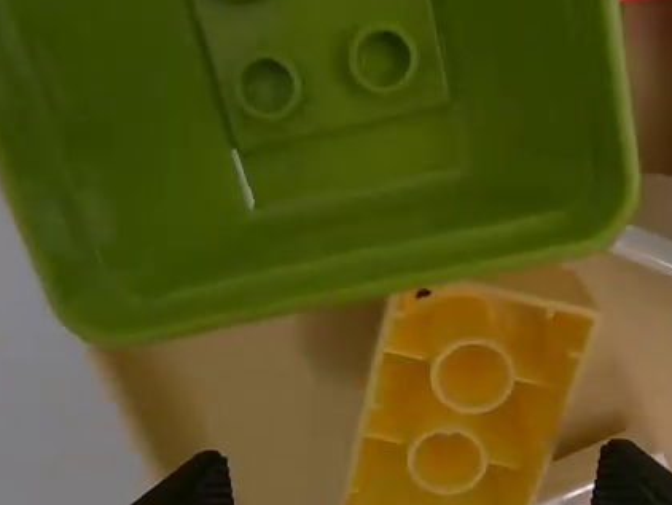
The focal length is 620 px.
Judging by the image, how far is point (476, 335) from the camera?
0.316 ft

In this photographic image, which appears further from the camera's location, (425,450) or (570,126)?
(425,450)

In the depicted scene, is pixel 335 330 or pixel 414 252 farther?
pixel 335 330

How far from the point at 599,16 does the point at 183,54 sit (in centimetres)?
5.6

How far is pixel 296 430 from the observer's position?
135mm

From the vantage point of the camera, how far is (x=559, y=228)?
6.7cm

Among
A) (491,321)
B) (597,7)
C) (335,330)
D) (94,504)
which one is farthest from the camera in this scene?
(94,504)

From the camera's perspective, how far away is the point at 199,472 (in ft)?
0.278

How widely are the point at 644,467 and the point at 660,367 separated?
0.050 metres

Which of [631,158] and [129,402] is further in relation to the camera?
[129,402]

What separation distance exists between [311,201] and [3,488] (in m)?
0.109

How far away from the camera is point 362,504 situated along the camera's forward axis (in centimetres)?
10.6

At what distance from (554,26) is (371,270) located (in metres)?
0.034

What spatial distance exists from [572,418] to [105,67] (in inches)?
4.18

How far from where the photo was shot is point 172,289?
76 millimetres

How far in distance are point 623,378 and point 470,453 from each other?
0.042m

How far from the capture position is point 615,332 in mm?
118

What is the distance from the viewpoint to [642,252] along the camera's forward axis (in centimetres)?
10.3

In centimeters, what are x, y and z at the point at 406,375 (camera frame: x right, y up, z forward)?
(1.2, -2.0, 10.2)

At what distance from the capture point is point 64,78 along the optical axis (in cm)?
7.6

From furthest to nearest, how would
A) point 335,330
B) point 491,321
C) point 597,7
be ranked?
point 335,330
point 491,321
point 597,7

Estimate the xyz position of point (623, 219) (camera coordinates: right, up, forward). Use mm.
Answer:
(30, 4, 63)

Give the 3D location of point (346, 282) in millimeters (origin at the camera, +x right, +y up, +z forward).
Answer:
(1, -3, 69)
